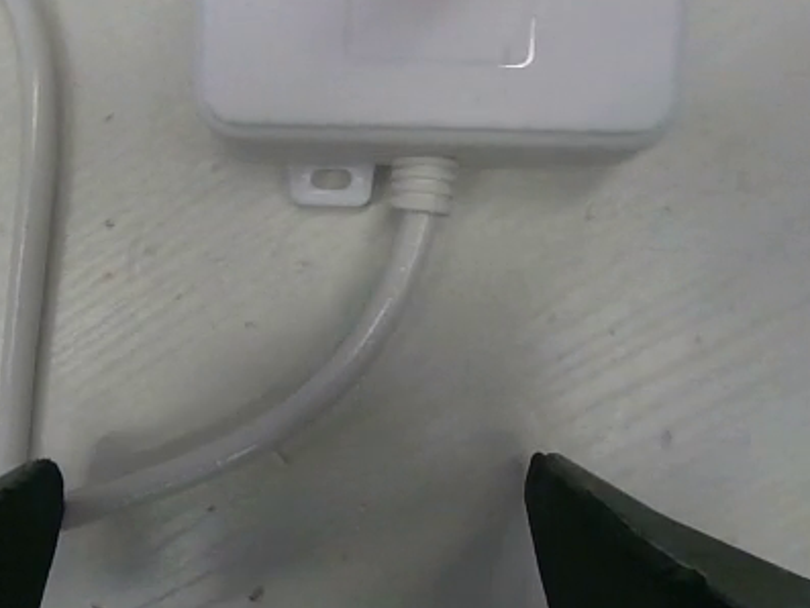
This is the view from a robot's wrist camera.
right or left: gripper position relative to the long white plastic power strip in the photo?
Left.
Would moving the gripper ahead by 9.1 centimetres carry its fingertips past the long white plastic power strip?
Yep.
